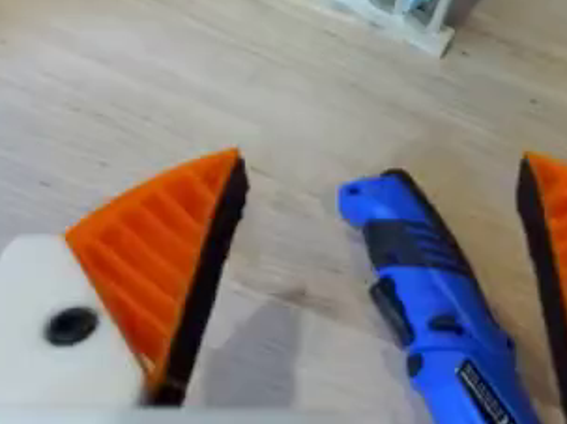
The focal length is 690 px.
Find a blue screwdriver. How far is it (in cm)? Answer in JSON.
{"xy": [435, 335], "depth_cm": 33.0}
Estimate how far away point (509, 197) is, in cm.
41.0
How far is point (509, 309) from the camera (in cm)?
38.0
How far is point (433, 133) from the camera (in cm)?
42.3
